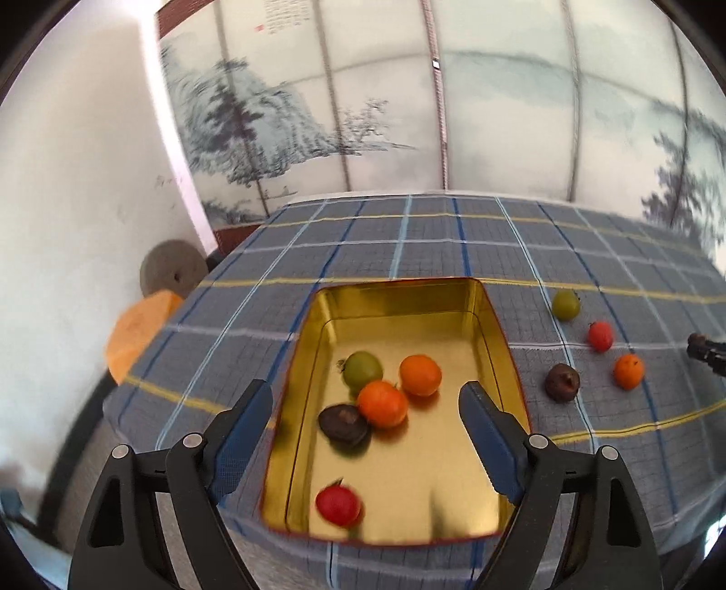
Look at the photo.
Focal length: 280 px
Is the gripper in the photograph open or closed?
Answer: The gripper is open.
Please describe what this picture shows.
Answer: A two-fingered gripper is positioned over a gold tray holding several pieces of fruit or replica fruit, with more lying to the right on a checked tablecloth and a landscape-patterned screen or curtain behind.
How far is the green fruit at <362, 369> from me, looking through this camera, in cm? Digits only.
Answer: 23
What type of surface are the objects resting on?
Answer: The objects rest on a table covered with a grey checked cloth that has blue, white and yellow lines.
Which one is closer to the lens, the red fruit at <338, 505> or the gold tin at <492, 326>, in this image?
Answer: red fruit
